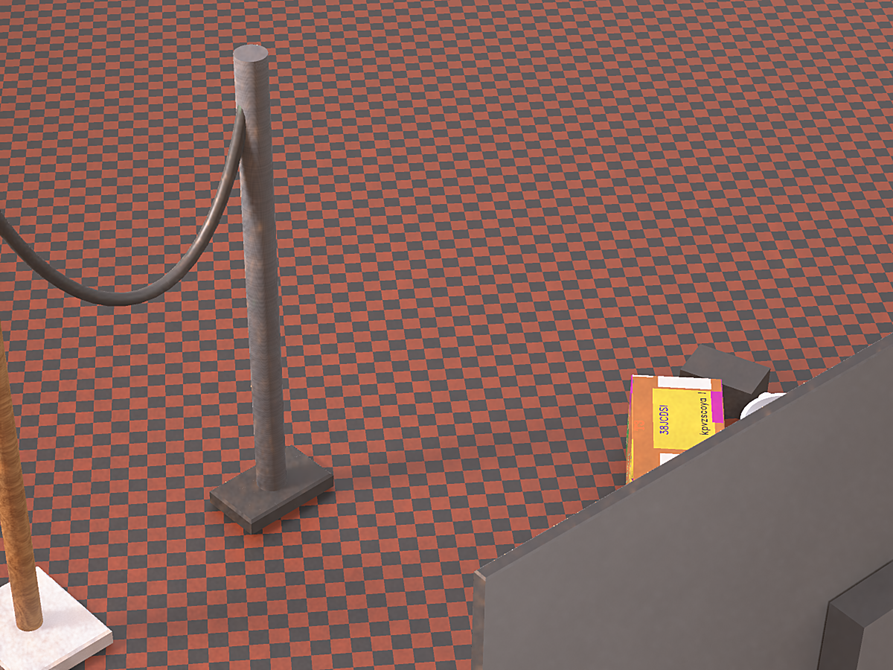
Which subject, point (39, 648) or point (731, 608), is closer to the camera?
point (731, 608)

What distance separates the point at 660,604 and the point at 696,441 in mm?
563

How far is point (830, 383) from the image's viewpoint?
1049 millimetres

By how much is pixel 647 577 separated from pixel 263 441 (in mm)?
623

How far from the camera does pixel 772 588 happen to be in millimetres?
1114

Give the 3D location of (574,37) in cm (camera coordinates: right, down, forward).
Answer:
(13.4, -31.1, 222.6)

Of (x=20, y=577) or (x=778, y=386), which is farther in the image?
(x=778, y=386)

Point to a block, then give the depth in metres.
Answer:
(732, 375), 1.726 metres

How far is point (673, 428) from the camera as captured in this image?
1611 millimetres

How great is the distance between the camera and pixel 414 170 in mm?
2019

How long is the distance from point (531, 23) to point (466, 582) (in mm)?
852

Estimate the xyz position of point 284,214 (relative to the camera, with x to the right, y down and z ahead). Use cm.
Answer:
(-14.9, -11.1, 195.6)

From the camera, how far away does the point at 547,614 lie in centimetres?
98.0

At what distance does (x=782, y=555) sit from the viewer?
1.10m

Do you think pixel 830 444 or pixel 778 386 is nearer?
pixel 830 444

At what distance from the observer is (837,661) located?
3.861ft

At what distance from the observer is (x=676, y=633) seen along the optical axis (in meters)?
1.07

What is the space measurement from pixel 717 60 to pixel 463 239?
42.1 centimetres
